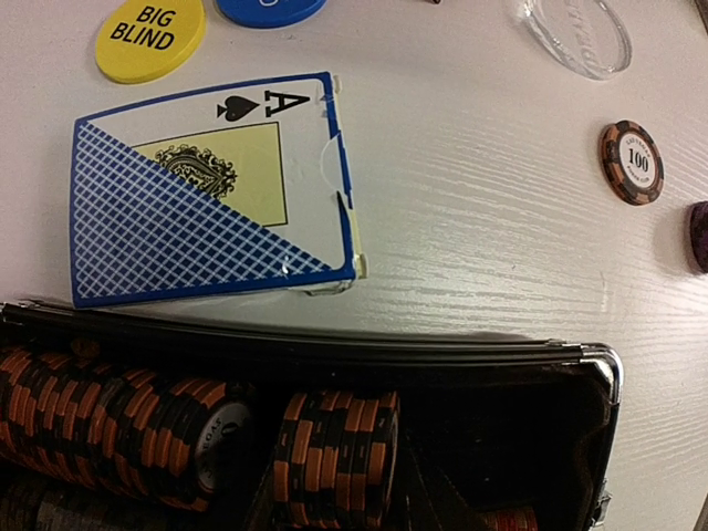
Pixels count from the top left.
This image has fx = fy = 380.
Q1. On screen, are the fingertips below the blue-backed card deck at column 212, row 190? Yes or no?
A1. Yes.

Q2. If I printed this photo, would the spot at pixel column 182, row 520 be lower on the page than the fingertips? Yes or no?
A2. Yes.

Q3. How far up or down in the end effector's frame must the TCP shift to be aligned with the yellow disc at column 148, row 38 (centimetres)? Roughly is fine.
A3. The up/down offset of the yellow disc at column 148, row 38 from the tool axis, in gripper coordinates, is 12 centimetres up.

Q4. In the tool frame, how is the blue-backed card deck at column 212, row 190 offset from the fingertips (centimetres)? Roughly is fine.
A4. It's 4 centimetres to the left, 6 centimetres up and 4 centimetres forward.

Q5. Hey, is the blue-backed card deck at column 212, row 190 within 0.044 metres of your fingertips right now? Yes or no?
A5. No.

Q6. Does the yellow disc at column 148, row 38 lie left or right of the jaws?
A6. Going by the photo, left.

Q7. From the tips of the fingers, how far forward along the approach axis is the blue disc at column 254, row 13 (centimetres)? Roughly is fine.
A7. Close to 9 centimetres.

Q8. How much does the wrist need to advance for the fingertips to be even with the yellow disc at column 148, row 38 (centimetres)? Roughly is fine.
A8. Estimated 9 centimetres.

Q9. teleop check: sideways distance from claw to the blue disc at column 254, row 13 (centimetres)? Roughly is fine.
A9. 3 centimetres to the left, approximately.

